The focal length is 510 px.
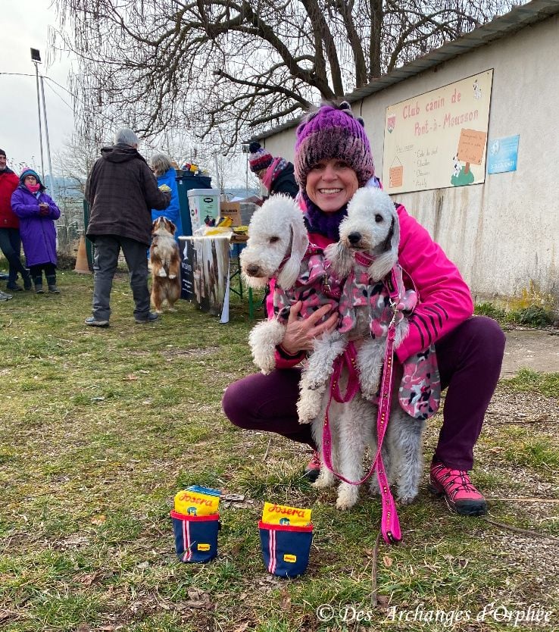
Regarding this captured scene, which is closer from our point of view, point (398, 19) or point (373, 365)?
point (373, 365)

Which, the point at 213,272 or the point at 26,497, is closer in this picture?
the point at 26,497

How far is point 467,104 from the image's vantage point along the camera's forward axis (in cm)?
588

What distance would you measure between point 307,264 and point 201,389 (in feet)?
6.87

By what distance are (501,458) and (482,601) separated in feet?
3.50

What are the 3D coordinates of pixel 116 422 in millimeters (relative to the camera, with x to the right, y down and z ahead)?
(-971, 633, 3051)

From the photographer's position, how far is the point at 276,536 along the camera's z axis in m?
1.57

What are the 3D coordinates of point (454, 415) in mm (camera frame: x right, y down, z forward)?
(667, 379, 1951)

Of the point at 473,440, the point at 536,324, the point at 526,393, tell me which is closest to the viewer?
the point at 473,440

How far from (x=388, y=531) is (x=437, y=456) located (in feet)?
1.48

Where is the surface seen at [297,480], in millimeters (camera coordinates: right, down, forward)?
(77, 714, 2225)

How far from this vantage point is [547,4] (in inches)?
179

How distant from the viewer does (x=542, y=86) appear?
4.98m

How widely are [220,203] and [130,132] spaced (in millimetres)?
1606

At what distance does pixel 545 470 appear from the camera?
2258mm

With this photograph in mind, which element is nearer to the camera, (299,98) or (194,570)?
(194,570)

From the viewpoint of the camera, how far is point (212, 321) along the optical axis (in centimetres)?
611

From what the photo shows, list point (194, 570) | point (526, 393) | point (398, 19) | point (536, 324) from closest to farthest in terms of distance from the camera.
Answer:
point (194, 570) < point (526, 393) < point (536, 324) < point (398, 19)

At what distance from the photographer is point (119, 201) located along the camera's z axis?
5.57m

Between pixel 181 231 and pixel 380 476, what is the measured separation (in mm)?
6671

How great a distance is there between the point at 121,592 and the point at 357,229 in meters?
1.32

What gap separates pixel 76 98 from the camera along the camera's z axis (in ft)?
28.8

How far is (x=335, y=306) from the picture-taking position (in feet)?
5.96
